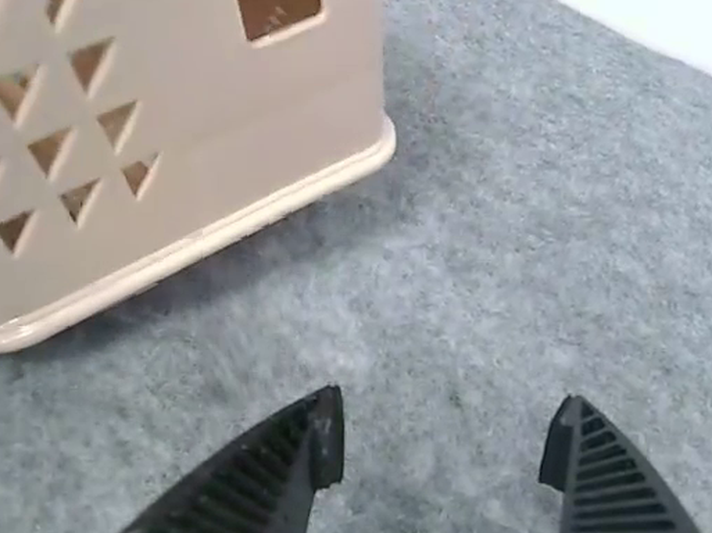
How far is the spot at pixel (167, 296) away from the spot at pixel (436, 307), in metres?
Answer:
0.09 metres
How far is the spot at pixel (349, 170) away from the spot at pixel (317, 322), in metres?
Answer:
0.05 metres
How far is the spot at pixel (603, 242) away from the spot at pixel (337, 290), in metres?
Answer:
0.11 metres
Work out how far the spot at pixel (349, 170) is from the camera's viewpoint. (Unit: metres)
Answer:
0.22 metres
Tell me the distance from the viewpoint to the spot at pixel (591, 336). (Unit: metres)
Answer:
0.23 metres
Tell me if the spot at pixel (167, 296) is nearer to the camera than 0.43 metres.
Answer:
yes
